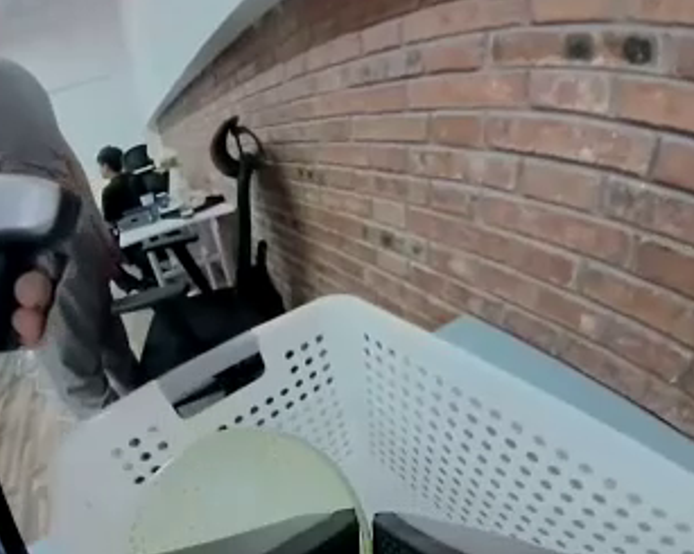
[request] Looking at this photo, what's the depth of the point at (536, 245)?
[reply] Depth: 46.5 centimeters.
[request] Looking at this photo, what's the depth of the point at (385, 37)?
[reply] Depth: 58.8 centimeters.
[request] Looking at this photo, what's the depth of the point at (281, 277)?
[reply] Depth: 152.0 centimeters.
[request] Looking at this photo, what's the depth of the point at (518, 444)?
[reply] Depth: 17.8 centimeters.
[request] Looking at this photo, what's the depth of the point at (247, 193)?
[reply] Depth: 96.4 centimeters.
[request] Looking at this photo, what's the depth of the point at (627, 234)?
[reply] Depth: 34.7 centimeters.
